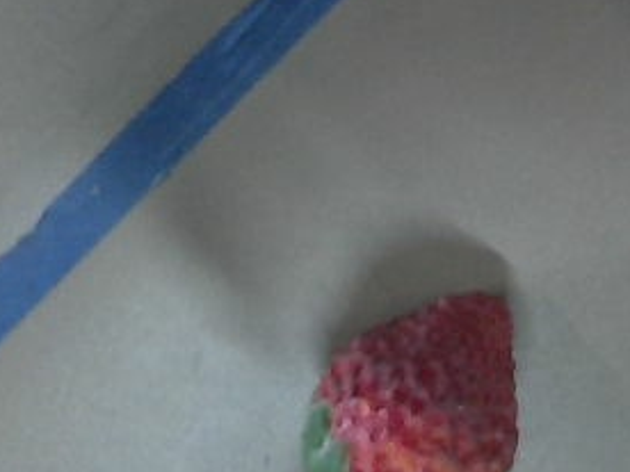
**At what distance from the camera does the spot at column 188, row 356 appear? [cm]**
18.6 centimetres

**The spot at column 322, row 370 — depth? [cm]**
18.6 centimetres

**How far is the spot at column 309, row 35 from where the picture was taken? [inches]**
6.6 inches

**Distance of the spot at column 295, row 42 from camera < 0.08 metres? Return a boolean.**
False

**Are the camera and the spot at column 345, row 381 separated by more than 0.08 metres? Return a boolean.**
True

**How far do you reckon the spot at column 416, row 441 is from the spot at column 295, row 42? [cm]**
6.5 centimetres

